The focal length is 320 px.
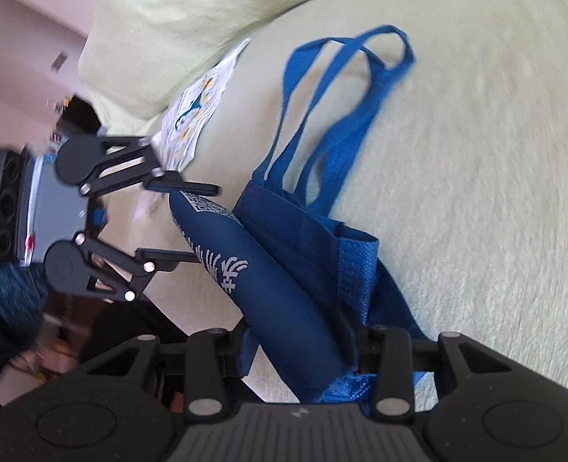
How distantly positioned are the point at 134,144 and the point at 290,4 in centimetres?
46.2

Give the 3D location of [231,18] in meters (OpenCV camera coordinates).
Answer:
(-0.119, -0.456, 0.564)

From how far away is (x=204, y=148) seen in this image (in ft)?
1.418

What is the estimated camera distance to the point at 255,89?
0.390 metres

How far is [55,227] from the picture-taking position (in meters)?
0.203

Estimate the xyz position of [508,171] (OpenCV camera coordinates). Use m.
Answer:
(0.112, -0.031, 0.128)

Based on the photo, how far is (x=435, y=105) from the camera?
0.573ft

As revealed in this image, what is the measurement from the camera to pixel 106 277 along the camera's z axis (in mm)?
208

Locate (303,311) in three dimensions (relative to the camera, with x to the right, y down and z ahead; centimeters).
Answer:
(0.8, 3.4, 13.1)

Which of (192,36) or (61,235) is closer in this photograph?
(61,235)

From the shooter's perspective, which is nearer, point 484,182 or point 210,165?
point 484,182

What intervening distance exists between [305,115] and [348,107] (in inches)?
2.06

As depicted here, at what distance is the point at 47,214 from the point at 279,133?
21.9 centimetres

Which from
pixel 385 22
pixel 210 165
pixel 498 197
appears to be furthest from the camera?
pixel 210 165

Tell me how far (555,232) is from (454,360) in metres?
0.090

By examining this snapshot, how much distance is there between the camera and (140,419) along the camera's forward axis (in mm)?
49

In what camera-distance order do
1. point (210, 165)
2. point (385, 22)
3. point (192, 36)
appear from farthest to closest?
point (192, 36) → point (210, 165) → point (385, 22)

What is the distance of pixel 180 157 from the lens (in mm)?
470

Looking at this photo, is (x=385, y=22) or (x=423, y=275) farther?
(x=385, y=22)

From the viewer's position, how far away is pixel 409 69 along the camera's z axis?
20.0cm

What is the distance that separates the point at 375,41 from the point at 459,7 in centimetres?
8.6

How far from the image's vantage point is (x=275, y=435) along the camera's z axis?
0.049 metres

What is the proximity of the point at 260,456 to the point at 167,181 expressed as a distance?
0.693 ft
